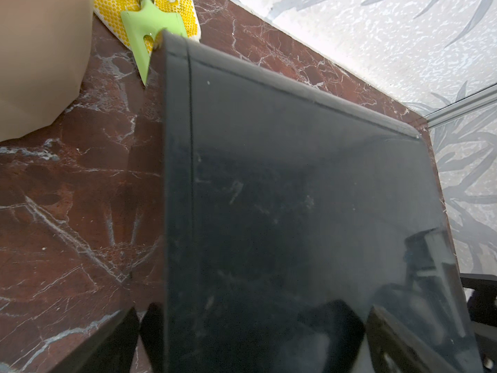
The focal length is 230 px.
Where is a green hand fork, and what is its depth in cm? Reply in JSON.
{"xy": [145, 22], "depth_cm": 26.5}
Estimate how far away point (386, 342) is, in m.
0.081
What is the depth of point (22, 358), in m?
0.170
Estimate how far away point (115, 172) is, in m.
0.230
